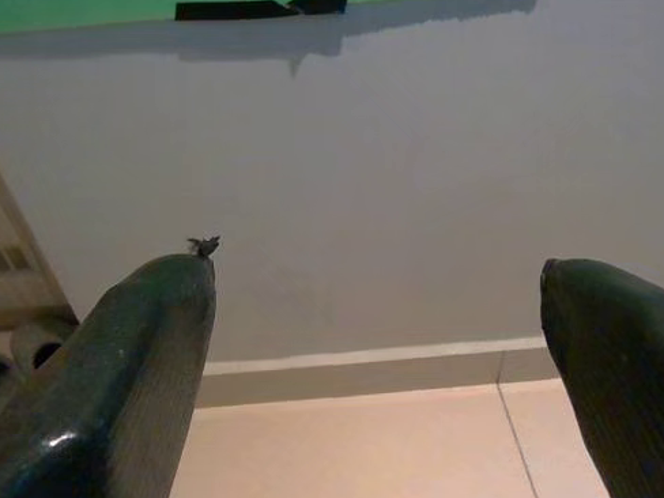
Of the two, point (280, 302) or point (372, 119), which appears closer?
point (372, 119)

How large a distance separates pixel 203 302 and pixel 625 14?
0.607 metres

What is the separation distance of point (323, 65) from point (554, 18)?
23.7cm

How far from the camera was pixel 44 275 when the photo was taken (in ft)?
2.996

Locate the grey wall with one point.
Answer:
(374, 163)

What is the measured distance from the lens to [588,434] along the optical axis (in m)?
0.085

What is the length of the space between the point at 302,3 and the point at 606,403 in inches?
19.76

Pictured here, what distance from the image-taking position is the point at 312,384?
2.955ft

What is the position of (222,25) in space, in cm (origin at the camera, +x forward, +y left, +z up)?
(52.6, 10.5, 21.5)

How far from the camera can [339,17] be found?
0.527 metres

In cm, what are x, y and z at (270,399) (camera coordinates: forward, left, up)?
(91.3, 9.9, -24.1)

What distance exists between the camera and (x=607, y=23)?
1.811 feet

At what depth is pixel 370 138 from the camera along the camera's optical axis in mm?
624

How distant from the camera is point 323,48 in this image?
1.796 ft

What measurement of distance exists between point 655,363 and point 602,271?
0.081 ft

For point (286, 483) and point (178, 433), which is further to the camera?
point (286, 483)

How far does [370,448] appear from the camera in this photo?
86.6 cm

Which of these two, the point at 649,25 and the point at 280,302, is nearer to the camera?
the point at 649,25
